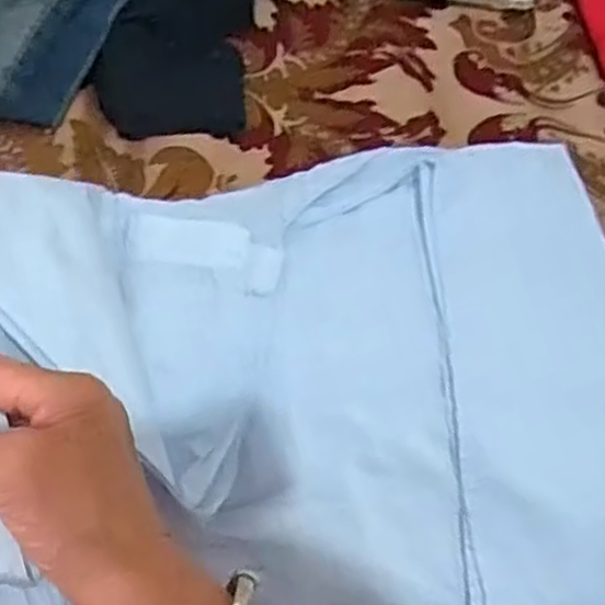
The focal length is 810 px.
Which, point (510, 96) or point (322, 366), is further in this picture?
point (510, 96)

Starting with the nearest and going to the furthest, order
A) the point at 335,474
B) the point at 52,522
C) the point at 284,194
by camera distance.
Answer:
1. the point at 52,522
2. the point at 335,474
3. the point at 284,194

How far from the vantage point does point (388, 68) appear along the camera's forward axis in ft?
1.98

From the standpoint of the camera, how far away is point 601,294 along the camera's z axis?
1.634 feet

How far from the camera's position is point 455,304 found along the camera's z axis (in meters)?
0.48

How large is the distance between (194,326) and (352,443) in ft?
0.35

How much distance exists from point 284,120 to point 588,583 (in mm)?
342

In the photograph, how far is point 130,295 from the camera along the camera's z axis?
419 mm

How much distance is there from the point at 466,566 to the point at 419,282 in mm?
161

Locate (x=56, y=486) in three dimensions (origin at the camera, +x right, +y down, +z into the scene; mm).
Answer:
(-84, 63, 267)

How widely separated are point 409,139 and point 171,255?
21.1 centimetres

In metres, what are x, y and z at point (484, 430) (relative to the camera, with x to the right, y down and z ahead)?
(0.097, 0.070, 0.451)

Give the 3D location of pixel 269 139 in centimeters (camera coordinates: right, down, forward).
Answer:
(-2.4, -10.7, 55.3)

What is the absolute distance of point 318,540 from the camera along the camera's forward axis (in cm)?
42.8

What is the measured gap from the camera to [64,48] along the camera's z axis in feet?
1.68

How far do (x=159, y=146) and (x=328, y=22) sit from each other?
0.589 ft

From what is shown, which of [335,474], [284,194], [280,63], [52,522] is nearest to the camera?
[52,522]

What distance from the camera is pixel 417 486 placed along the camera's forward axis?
0.44 meters

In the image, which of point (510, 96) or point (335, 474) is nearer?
point (335, 474)

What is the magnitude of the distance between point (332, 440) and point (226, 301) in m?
0.09

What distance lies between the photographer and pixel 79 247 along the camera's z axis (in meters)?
0.41

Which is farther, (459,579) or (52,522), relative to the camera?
(459,579)

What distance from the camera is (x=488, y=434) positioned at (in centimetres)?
45.1
